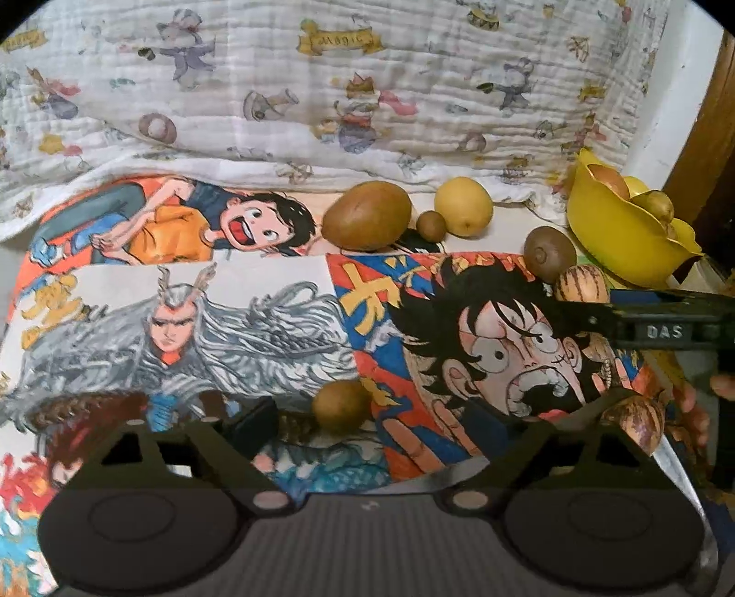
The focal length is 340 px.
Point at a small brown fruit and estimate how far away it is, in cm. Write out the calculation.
Location: (430, 224)
Opposite edges: (415, 226), (446, 226)
Span in the image = 446 - 415 = 31 px
True span ≈ 2.8 cm
Depth = focal length * true span / span in the image = 340 * 2.8 / 31 = 30.7 cm
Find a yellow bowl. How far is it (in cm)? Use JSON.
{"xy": [619, 233], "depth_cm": 29.3}
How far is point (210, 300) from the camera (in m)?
0.20
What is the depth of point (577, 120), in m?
0.31
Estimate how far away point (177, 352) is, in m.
0.17
